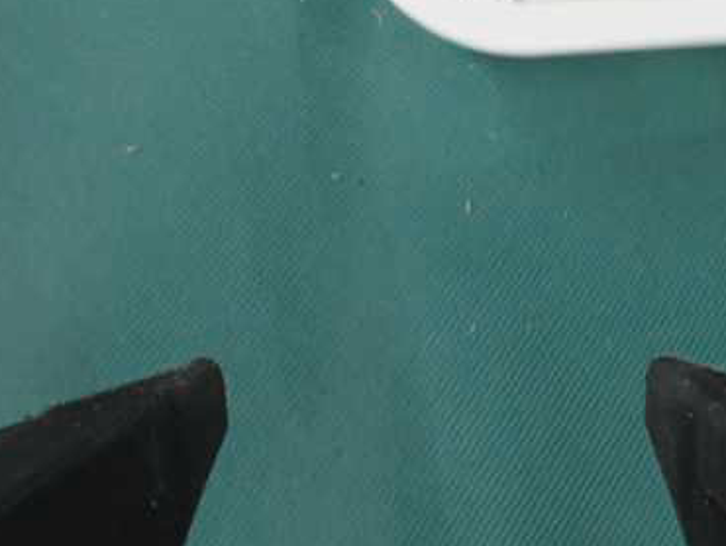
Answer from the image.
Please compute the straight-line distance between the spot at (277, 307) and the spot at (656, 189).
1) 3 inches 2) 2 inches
1

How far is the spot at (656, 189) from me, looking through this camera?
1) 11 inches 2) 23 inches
1

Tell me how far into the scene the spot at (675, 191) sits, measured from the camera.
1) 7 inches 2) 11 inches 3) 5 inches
2

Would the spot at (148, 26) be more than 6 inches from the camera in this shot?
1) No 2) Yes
2

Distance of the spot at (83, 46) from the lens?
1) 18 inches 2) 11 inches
2

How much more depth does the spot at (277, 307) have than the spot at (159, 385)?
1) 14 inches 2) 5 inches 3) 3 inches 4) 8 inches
2

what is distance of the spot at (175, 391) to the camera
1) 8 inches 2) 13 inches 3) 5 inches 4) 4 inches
3

